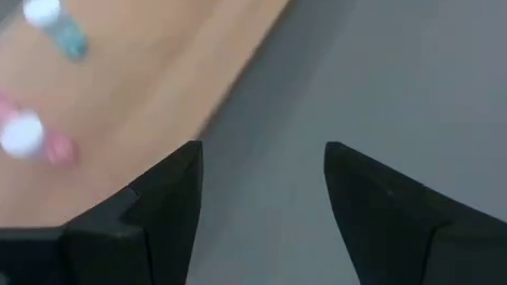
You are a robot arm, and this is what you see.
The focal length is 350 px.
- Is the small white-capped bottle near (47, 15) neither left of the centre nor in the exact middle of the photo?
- no
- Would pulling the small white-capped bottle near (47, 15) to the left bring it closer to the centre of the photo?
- no
